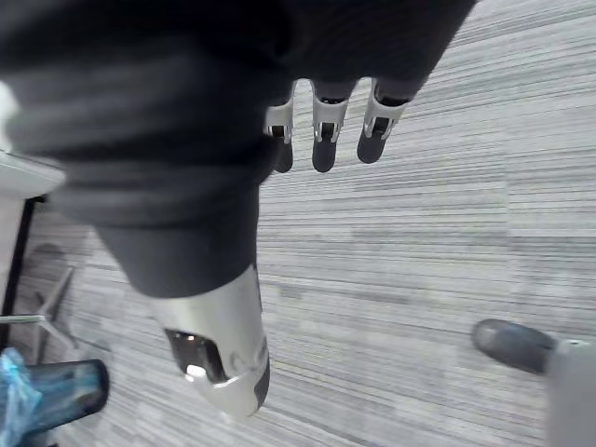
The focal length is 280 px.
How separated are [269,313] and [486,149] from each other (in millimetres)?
570

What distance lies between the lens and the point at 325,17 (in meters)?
0.04

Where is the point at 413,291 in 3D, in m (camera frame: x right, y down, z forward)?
(0.235, 0.108, 0.539)

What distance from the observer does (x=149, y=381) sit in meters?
0.81

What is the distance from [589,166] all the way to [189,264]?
660mm

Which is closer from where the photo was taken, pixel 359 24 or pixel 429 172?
pixel 359 24

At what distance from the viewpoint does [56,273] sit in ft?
4.19

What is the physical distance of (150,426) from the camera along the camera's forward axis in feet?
2.53

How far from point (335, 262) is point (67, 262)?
4.147 ft

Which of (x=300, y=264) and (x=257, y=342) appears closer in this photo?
(x=257, y=342)

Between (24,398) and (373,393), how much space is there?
37.47 inches

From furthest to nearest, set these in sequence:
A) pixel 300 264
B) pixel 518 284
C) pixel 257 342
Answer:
pixel 300 264 → pixel 518 284 → pixel 257 342

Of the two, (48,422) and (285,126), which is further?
(48,422)

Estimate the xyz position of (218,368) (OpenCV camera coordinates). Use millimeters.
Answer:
(-18, 34, 72)

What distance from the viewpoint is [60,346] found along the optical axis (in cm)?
110.0

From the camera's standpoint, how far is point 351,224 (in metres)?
0.63

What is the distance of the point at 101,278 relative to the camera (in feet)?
3.55

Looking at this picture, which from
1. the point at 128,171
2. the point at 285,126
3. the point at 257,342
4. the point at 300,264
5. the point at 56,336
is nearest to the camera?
the point at 128,171

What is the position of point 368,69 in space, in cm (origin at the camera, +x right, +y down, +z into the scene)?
(1.7, -3.5, 6.0)

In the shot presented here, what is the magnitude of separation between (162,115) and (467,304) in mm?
576

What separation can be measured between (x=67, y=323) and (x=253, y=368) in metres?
1.39

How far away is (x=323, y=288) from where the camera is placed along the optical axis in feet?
2.06

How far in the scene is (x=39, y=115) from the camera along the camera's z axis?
39mm
